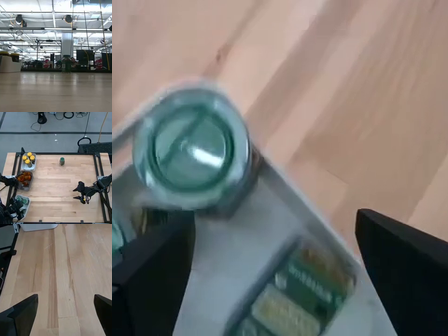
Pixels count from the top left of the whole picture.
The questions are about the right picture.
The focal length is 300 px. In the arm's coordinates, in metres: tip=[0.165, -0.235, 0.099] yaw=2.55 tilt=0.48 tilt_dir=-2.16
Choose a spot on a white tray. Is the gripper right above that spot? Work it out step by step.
White tray: pixel (317, 229)
Going straight down, the gripper lands at: (258, 218)
Gap right in the picture ≈ 0.042 m
Gap up in the picture ≈ -0.008 m
Picture right, in the arm's axes = (cos(yaw), sin(yaw)) = (cos(2.55), sin(2.55)) = (-0.830, 0.558)
Picture up, in the arm's axes = (-sin(yaw), cos(yaw)) = (-0.558, -0.830)
Move = gap right · picture right + gap up · picture up = 0.042 · (-0.830, 0.558) + (-0.008) · (-0.558, -0.830) = (-0.030, 0.030) m
Target = tip + move = (0.165, -0.235) + (-0.030, 0.030) = (0.135, -0.205) m
Distance to move = √((-0.030)² + 0.030²) = 0.042 m
Lined up (within 0.02 m)? 0.042 ≥ 0.02, so no
